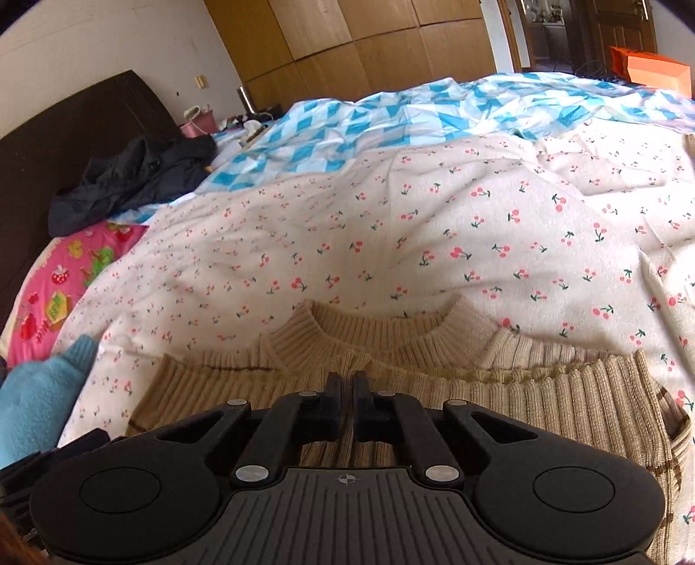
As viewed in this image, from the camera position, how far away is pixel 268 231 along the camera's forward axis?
412mm

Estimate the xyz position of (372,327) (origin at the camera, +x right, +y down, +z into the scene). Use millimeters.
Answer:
(16, 19, 218)

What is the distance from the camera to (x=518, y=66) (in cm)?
175.3

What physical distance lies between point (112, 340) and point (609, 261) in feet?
1.757

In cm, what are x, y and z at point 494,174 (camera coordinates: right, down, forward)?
(14.3, -12.2, 27.8)

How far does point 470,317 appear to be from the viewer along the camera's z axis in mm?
194

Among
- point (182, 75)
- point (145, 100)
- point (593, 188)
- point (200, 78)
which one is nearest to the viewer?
point (593, 188)

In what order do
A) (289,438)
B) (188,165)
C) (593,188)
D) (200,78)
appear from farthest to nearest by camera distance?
(200,78), (188,165), (593,188), (289,438)

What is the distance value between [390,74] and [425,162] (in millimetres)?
1822

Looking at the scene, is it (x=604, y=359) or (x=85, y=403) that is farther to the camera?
(x=85, y=403)

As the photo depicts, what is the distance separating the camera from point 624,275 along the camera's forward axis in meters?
0.181

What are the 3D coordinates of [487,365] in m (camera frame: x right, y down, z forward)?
(0.079, 0.038, 0.171)

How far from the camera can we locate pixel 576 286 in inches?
7.81

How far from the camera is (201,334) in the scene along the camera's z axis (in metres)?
0.291

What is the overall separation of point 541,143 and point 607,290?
28.8cm

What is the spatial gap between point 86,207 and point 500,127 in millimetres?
887

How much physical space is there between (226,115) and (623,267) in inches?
82.74

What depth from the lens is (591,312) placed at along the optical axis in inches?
7.09

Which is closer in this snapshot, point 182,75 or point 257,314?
point 257,314

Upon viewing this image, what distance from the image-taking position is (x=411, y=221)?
31.7 cm

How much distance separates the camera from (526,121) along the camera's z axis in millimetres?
447

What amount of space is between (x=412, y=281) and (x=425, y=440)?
195mm

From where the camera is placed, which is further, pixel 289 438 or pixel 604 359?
pixel 604 359
